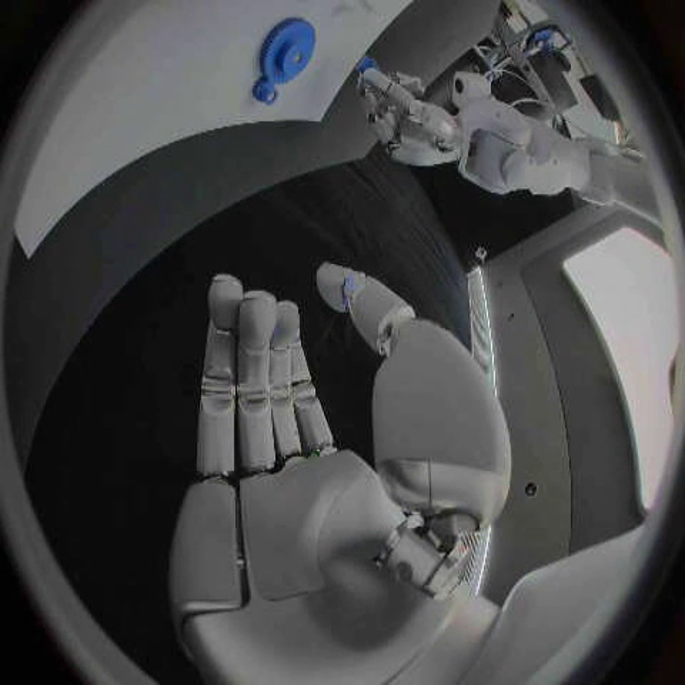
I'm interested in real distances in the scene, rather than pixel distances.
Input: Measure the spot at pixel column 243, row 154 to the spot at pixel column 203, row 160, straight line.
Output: 3 inches
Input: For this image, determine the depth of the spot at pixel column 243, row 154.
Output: 8 inches
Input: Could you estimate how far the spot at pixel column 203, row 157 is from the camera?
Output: 6 inches
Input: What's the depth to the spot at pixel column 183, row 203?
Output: 7 inches
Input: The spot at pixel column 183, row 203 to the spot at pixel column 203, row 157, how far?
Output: 2 inches
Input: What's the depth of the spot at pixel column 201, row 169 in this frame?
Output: 6 inches
